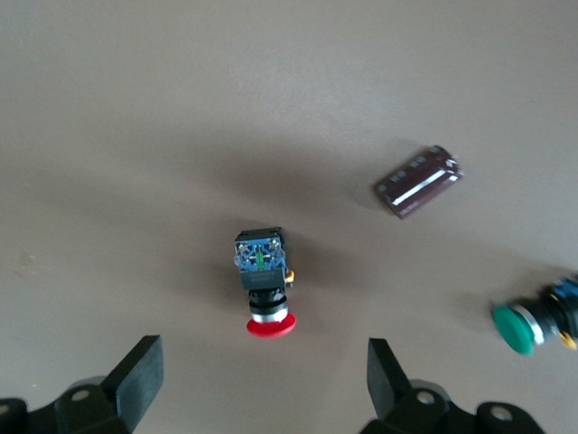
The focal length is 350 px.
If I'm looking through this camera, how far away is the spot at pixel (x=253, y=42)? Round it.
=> Its depth is about 24 centimeters.
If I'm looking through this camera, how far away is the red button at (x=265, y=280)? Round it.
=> Its depth is about 25 centimeters.
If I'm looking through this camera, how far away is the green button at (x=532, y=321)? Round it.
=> Its depth is about 26 centimeters.
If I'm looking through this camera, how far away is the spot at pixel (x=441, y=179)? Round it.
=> Its depth is about 24 centimeters.
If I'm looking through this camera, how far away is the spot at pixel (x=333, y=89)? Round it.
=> Its depth is about 25 centimeters.
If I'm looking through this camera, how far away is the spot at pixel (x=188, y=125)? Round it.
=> Its depth is about 26 centimeters.
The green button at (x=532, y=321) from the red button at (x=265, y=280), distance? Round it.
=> Approximately 20 centimeters.
